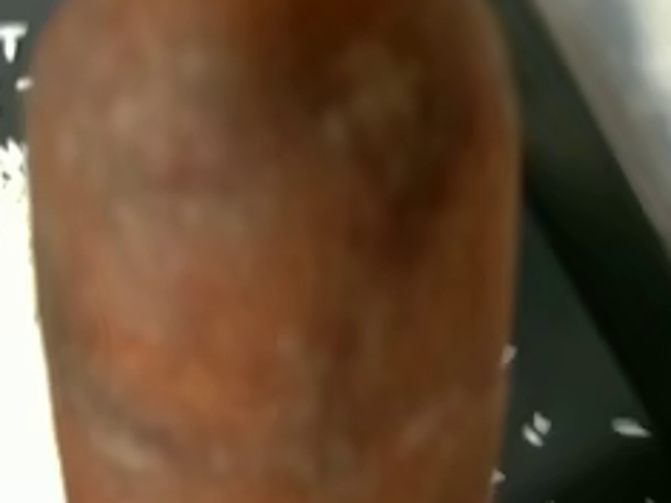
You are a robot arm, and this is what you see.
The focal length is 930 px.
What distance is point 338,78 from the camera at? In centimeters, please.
roughly 4.4 centimeters

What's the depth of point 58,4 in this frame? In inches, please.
roughly 6.9 inches

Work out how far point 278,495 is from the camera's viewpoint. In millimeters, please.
roughly 47 millimeters

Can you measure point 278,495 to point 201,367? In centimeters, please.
roughly 0.8 centimeters

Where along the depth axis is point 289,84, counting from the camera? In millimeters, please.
roughly 43 millimeters

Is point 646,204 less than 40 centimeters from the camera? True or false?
true

